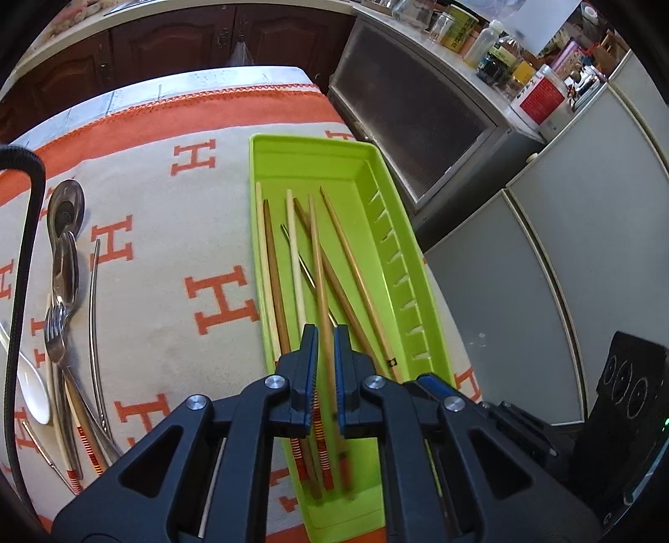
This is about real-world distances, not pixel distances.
| measured distance point (304, 87) to point (293, 81) | 0.029 metres |
| point (285, 357) camera range | 0.097 metres |
| point (414, 208) z-depth | 0.636 metres |
| depth of point (183, 386) | 0.140 metres |
| closest to lens, point (293, 81) or point (264, 241) | point (264, 241) |
| point (430, 108) range from camera | 0.489 metres |
